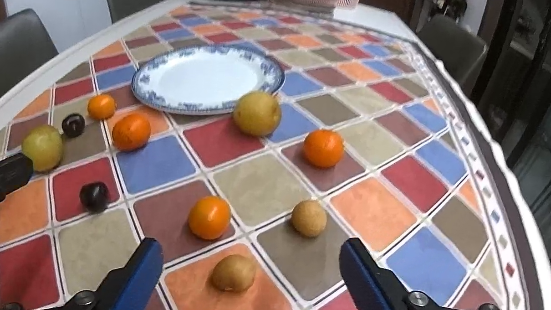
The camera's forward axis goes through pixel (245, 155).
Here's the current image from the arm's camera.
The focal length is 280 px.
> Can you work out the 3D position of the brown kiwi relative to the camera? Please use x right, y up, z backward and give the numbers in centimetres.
(-1.1, -6.9, -16.9)
